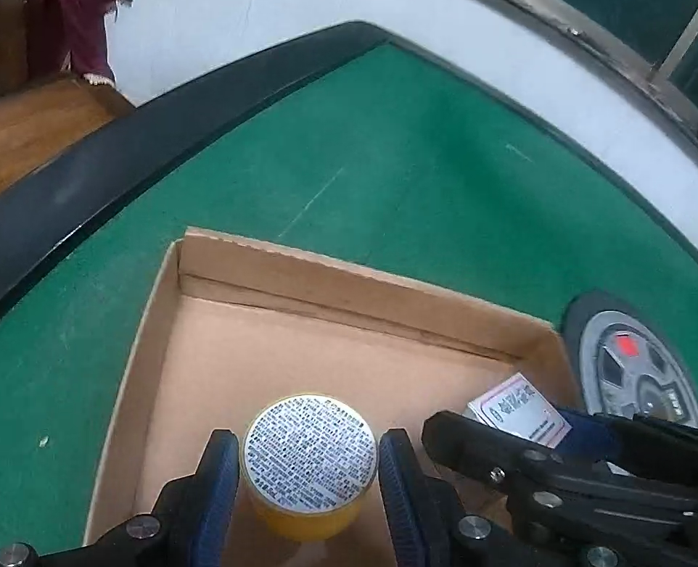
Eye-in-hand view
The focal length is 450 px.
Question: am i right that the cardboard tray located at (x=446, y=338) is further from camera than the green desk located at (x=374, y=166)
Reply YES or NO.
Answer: NO

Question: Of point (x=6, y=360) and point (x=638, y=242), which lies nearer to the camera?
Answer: Point (x=6, y=360)

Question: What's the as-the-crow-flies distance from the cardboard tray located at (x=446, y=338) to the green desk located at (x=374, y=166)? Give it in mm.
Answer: 152 mm

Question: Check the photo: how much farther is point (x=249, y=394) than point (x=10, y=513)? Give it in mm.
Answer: 60 mm

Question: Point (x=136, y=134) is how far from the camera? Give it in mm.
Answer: 238 mm

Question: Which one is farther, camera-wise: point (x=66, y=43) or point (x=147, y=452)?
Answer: Point (x=66, y=43)

